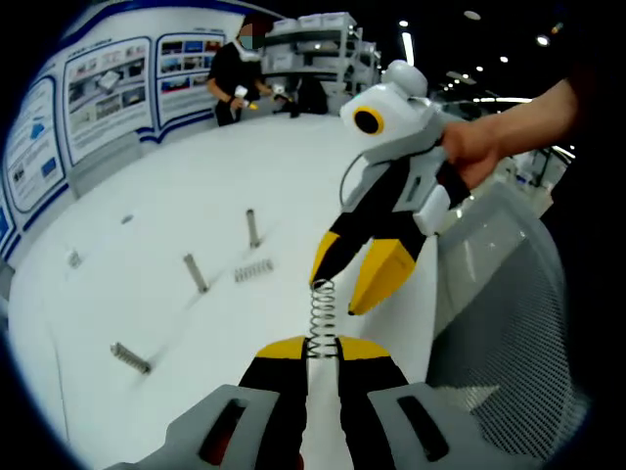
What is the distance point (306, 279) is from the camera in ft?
0.84

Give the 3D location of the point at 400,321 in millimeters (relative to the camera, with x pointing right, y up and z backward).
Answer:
(98, -95, -215)

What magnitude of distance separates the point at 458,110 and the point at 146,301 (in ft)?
22.06

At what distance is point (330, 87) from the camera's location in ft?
7.16

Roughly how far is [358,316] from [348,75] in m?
3.10

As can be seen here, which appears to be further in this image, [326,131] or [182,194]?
[326,131]

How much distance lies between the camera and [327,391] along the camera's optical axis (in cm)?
15.5

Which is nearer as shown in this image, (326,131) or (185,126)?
(326,131)

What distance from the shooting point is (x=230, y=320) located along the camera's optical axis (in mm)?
203

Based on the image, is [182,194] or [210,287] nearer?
[210,287]

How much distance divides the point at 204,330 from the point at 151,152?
2284 millimetres

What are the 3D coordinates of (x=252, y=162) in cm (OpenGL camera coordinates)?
(-18.6, 22.7, -55.8)

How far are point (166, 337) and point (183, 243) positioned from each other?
16.3cm

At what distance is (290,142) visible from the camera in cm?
74.2

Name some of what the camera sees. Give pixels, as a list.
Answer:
- spring [321, 312]

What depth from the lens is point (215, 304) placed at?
216 mm

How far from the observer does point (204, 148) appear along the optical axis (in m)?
0.70

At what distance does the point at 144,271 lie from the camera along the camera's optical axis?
0.23m
